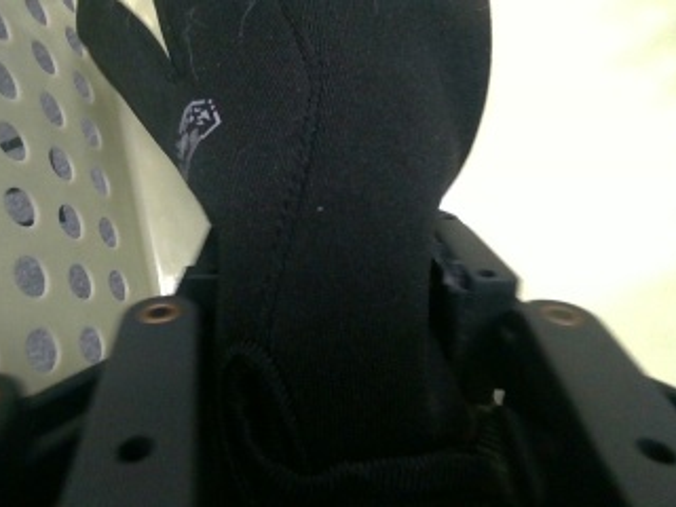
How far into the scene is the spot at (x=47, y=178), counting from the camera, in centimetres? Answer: 10.4
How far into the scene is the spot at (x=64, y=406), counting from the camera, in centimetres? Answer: 6.3
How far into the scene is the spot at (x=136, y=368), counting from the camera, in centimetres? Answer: 6.1
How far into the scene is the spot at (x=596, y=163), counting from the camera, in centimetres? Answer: 13.3
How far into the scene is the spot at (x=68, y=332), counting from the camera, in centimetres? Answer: 9.6
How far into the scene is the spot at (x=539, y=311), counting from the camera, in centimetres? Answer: 7.6
